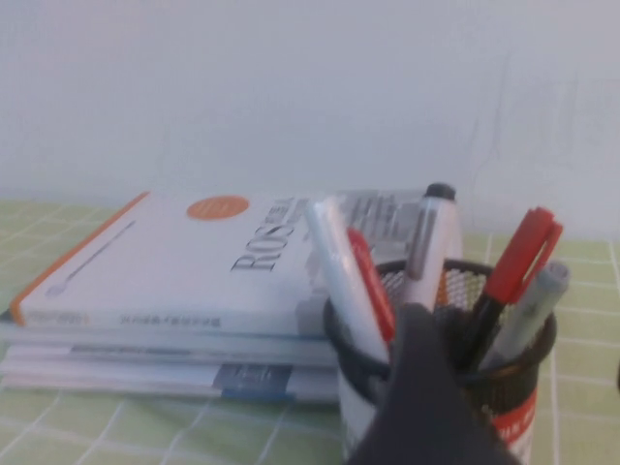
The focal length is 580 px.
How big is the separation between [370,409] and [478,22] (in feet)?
1.23

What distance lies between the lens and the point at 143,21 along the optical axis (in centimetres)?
58.3

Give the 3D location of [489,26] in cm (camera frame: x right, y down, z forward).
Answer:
(15.4, -17.5, 48.5)

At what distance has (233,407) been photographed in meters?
0.36

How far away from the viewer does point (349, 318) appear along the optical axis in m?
0.24

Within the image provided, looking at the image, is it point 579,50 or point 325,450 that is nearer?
point 325,450

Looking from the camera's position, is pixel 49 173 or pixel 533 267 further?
pixel 49 173

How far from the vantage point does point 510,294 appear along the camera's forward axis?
252mm

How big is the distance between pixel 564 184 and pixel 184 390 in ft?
1.22

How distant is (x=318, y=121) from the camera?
0.56 meters

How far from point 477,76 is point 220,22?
24.2 cm

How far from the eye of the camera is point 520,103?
50.3cm

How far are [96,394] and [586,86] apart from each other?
441 mm

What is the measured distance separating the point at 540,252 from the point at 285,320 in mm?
140

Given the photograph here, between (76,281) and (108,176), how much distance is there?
12.71 inches

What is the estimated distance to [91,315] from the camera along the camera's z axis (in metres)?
0.35

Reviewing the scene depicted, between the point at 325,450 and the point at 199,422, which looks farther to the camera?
the point at 199,422

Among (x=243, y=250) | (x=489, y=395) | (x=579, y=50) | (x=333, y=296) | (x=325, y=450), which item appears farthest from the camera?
(x=579, y=50)

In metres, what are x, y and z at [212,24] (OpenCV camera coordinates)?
(-0.085, -0.204, 0.560)

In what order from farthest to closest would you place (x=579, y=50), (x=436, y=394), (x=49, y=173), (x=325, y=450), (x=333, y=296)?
(x=49, y=173), (x=579, y=50), (x=325, y=450), (x=333, y=296), (x=436, y=394)

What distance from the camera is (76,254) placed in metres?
0.41

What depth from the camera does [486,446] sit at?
7.0 cm

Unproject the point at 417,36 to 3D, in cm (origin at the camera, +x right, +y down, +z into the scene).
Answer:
(9.9, -17.5, 50.6)
